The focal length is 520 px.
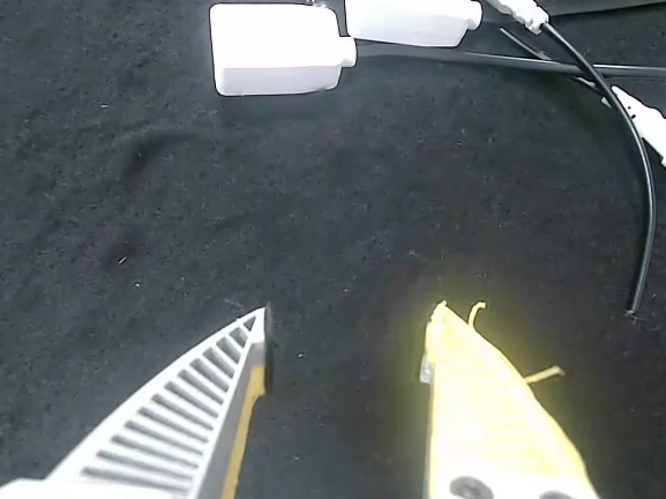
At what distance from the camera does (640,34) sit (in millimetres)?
235

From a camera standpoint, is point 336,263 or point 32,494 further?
point 336,263

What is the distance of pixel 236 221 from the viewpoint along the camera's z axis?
0.19 metres

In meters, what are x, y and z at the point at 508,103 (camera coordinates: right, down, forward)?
(0.072, -0.060, 0.218)

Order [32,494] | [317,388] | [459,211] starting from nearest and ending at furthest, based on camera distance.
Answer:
[32,494] → [317,388] → [459,211]

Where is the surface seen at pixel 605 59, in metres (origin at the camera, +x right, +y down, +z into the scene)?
(0.117, -0.082, 0.229)

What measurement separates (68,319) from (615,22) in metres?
0.26

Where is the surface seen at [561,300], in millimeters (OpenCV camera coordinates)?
(83, 19, 195)

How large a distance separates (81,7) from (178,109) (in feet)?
0.21

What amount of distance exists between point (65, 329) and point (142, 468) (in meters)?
0.11

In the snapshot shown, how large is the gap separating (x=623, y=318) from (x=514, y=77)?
0.10 m

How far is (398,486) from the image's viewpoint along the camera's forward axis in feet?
0.56

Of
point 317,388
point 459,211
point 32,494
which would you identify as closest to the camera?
point 32,494

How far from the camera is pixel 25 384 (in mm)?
171

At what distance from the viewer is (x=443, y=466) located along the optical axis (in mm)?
86

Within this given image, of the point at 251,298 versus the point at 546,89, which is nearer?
the point at 251,298

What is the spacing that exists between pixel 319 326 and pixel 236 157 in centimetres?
7.2

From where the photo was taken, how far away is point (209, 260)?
0.615 ft

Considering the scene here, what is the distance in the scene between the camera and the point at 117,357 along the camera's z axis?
0.17 m

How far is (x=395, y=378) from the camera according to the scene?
181mm

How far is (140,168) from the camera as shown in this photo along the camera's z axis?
0.20 m

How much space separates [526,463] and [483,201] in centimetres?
13.1
